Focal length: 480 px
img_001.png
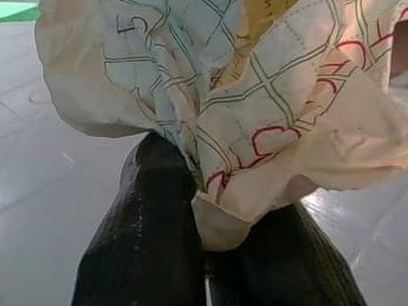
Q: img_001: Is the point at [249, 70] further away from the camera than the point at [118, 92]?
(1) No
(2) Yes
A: 1
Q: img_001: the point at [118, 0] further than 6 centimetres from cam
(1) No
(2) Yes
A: 2
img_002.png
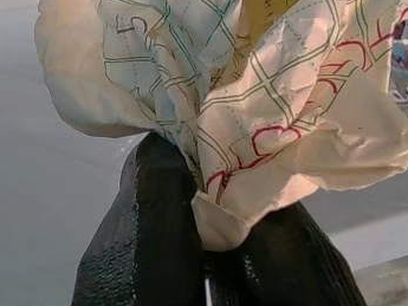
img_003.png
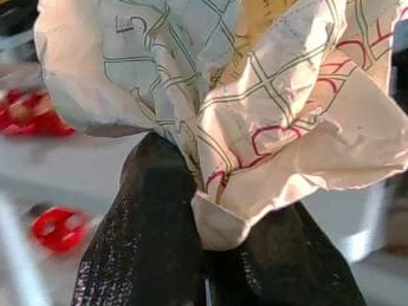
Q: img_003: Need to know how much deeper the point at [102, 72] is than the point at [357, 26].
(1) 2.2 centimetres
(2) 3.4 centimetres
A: 2
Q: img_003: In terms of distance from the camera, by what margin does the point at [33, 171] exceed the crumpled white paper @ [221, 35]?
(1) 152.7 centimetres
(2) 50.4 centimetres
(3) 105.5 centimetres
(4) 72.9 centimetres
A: 4
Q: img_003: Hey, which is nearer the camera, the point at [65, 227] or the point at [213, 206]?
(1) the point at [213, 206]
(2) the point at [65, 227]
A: 1
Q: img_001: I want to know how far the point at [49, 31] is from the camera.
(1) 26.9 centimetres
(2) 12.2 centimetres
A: 2
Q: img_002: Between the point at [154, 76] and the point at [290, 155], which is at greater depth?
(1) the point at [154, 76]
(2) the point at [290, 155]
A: 1
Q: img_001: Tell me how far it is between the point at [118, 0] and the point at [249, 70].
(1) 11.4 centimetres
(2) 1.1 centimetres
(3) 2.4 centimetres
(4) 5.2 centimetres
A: 4
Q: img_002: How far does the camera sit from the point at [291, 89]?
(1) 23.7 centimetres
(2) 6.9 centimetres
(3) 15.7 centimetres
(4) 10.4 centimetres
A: 2
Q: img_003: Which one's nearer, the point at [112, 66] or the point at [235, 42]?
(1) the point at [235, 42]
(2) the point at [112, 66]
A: 1
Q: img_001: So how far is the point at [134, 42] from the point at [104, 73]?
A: 1.1 centimetres
